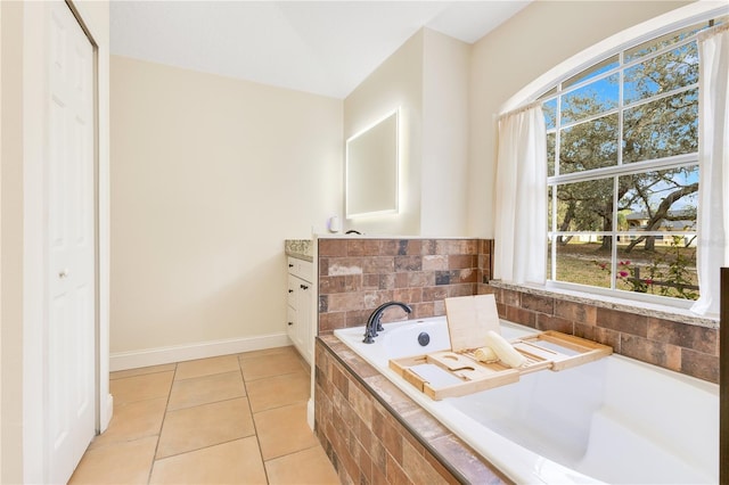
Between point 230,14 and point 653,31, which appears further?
point 230,14

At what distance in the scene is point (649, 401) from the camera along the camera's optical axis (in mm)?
1296

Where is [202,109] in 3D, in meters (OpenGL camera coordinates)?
(-1.42, 1.16, -2.76)

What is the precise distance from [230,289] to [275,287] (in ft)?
1.30

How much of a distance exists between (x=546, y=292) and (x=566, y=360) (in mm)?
548

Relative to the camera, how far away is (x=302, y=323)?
2.51m

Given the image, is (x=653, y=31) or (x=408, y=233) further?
(x=408, y=233)

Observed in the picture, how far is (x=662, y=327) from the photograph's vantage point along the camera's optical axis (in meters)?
1.36

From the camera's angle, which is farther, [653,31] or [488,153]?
[488,153]

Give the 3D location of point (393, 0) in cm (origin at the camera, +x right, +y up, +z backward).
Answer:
(18, 154, -200)

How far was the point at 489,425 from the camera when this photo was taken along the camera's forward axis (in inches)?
59.6

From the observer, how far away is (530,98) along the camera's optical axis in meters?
2.09

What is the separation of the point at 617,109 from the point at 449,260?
125cm

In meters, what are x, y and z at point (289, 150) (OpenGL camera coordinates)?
(-0.73, 0.90, -3.08)

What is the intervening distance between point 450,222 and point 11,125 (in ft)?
7.37

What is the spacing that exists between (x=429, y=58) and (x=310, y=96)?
138 centimetres

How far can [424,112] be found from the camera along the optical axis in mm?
2219

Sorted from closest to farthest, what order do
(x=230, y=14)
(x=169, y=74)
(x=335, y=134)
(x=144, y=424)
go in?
(x=144, y=424) < (x=230, y=14) < (x=169, y=74) < (x=335, y=134)

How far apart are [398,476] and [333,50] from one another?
276 centimetres

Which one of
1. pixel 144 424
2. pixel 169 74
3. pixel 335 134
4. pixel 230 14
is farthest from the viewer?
pixel 335 134

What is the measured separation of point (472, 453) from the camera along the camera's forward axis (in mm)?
827

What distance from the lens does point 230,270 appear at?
2867 mm

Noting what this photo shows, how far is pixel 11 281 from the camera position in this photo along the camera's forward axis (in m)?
1.05
